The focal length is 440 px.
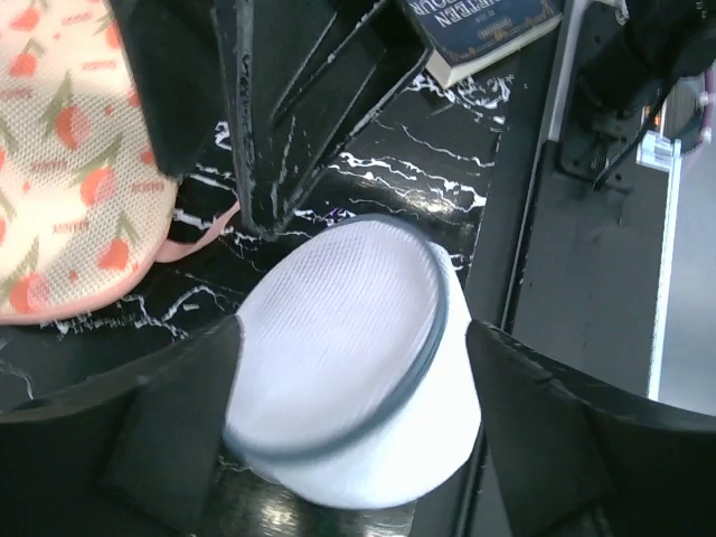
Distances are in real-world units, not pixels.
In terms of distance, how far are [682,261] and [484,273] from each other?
0.184 m

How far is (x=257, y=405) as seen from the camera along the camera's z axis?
9.69 inches

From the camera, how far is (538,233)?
0.372 metres

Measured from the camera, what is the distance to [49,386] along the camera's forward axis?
11.87 inches

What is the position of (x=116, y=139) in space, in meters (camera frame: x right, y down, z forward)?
(-0.170, -0.094, 0.303)

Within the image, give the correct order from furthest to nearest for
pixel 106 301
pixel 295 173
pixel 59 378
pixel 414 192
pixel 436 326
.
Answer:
pixel 414 192 → pixel 59 378 → pixel 106 301 → pixel 436 326 → pixel 295 173

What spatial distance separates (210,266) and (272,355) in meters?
0.109

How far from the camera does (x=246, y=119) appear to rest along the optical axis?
12.3cm

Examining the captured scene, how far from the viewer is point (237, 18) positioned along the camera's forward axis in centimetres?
10.8

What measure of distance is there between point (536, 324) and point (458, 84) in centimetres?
22.7

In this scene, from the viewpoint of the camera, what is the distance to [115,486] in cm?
7.4

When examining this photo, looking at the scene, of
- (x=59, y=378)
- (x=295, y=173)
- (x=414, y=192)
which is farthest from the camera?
(x=414, y=192)

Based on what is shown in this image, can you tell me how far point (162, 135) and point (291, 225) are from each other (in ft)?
0.536

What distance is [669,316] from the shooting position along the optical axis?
367 mm

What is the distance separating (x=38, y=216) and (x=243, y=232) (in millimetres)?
134

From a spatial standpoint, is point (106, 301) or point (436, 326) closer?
point (436, 326)

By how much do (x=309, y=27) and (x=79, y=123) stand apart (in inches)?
10.09

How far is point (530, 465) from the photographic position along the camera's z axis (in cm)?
9.7

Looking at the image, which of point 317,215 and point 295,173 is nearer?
point 295,173

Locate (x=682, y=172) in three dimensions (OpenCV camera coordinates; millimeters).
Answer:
(303, -94, 404)

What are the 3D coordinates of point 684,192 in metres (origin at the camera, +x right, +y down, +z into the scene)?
(0.301, -0.074, 0.400)

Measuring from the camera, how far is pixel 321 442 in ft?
0.708
